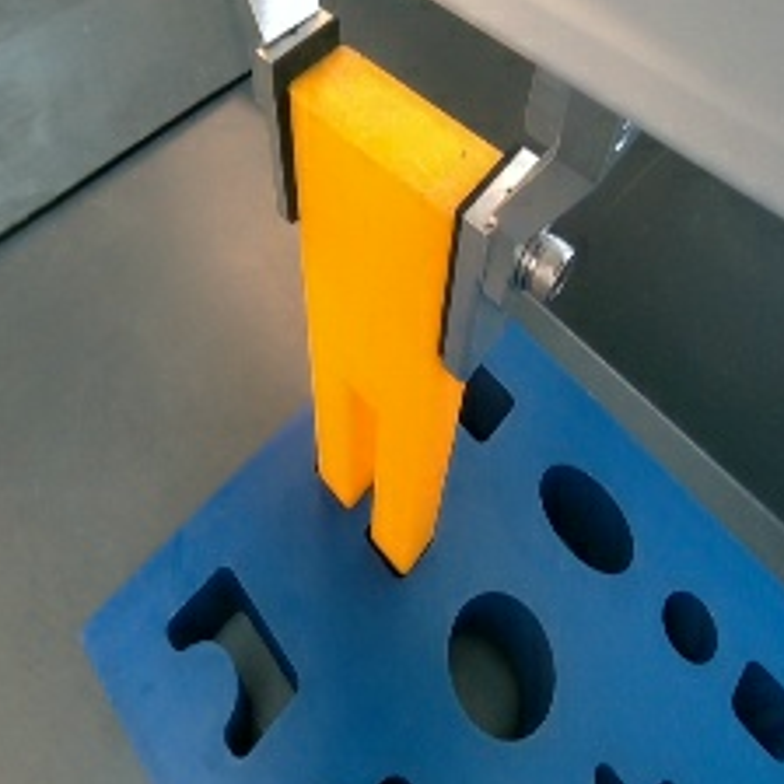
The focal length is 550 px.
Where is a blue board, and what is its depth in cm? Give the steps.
Position in the image: (659, 670)
Opposite edges: (138, 575), (768, 575)
Span in pixels = 768 - 138 = 630 px
Real span ≈ 26.8 cm
Depth = focal length · real span / span in pixels = 550 · 26.8 / 630 = 23.4 cm
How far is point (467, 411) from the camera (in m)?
0.31
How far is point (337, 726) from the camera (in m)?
0.20
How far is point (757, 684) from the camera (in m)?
0.22
